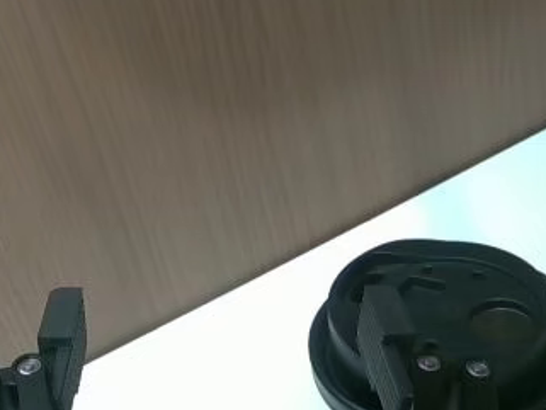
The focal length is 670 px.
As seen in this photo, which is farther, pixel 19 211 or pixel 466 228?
pixel 466 228

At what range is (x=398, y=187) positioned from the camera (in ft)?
1.644

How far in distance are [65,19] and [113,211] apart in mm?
115

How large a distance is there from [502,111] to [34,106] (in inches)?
13.91

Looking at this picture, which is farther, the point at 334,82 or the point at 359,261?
the point at 334,82

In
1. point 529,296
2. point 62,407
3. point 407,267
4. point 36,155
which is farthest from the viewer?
point 36,155

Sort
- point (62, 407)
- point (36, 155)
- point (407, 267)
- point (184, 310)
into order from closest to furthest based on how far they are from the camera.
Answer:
1. point (62, 407)
2. point (407, 267)
3. point (36, 155)
4. point (184, 310)

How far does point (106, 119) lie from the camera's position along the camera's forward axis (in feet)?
1.211

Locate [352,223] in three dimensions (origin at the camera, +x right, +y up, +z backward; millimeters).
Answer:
(56, -13, -491)

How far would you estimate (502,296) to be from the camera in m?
0.226

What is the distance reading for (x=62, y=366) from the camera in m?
0.152

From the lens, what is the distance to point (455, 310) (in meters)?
0.225

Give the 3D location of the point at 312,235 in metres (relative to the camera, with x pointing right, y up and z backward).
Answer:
(0.026, -0.021, -0.475)

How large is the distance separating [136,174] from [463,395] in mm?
277

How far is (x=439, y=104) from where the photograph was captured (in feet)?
1.620

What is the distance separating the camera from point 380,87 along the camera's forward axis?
46.1 cm

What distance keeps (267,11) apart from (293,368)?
208 mm

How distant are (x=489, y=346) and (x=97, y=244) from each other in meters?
0.250

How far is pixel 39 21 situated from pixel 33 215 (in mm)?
107

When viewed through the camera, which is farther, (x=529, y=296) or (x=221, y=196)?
(x=221, y=196)

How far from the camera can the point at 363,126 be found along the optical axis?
1.527 ft

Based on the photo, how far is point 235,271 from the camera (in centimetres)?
45.0

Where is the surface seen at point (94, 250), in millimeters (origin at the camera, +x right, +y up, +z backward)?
(-107, -27, -393)
